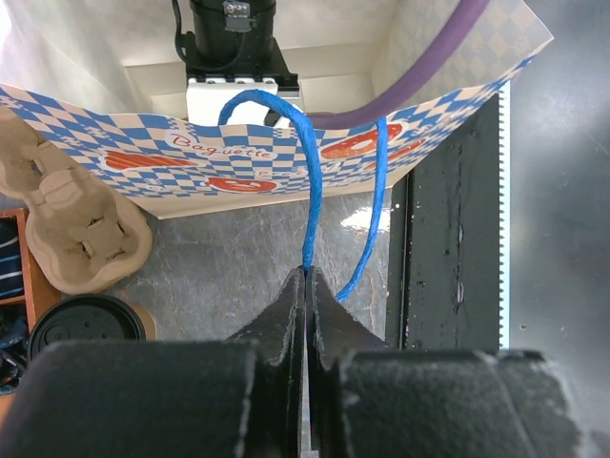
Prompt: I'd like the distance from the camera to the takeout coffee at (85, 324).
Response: 304 millimetres

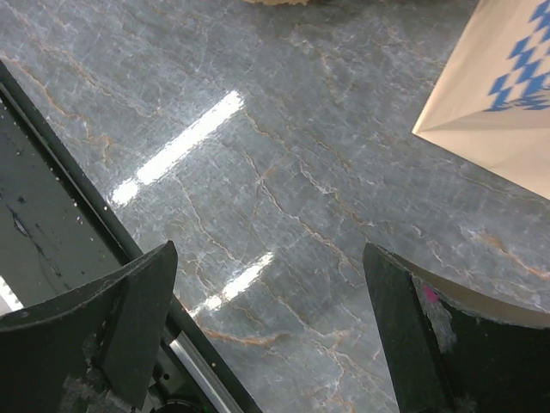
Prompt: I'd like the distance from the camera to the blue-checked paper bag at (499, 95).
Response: 190 millimetres

